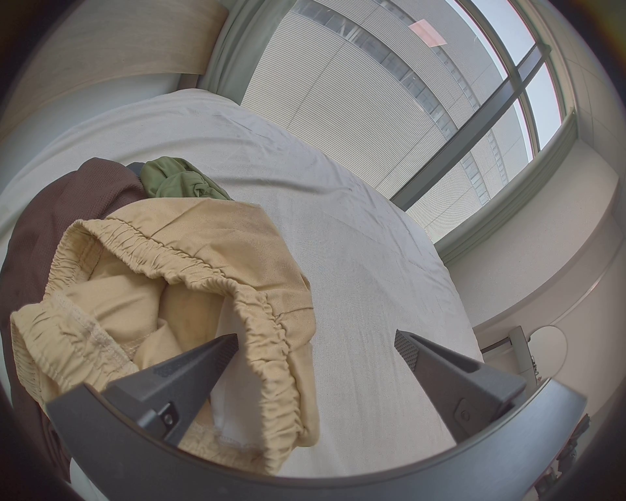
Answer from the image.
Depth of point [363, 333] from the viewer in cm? 27.5
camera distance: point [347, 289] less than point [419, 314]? yes
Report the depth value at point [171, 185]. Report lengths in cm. 15.0
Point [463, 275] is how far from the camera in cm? 146.6
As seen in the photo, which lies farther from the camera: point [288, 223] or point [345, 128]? point [345, 128]
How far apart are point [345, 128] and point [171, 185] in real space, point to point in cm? 113.3
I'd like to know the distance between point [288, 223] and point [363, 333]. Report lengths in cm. 25.1
